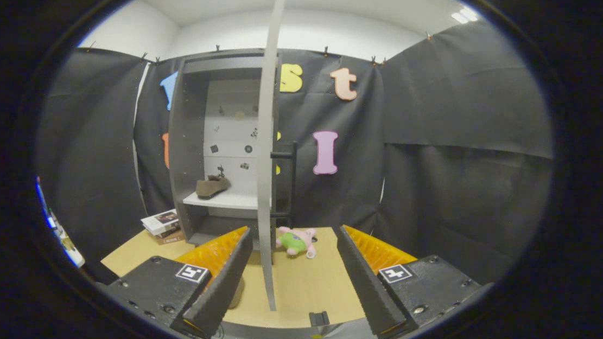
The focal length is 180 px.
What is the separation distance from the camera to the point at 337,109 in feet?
1.112

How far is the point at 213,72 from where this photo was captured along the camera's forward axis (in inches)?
6.24

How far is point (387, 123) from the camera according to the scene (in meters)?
0.344

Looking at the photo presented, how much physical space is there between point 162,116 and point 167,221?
0.763 ft

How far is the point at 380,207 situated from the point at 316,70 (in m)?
0.379

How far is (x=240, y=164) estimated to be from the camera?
230 millimetres

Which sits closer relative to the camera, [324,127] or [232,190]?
[232,190]

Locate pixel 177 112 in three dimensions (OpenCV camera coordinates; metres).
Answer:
(-0.133, -0.071, 0.150)

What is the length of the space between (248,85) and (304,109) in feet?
0.473

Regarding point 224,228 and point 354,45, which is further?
point 354,45

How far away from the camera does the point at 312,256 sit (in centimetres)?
21.5

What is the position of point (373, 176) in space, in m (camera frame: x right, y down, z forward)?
(0.157, 0.017, 0.369)

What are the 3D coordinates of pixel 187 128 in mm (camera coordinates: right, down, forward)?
(-134, -55, 174)

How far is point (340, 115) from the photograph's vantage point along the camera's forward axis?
1.119 ft

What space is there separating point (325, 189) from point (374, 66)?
352mm

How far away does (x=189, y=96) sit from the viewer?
16.5cm

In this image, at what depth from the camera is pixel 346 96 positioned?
0.335 m

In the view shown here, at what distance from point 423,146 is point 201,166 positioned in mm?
357

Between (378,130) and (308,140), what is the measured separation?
158mm

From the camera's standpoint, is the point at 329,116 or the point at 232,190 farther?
the point at 329,116

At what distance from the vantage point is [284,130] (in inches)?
13.10
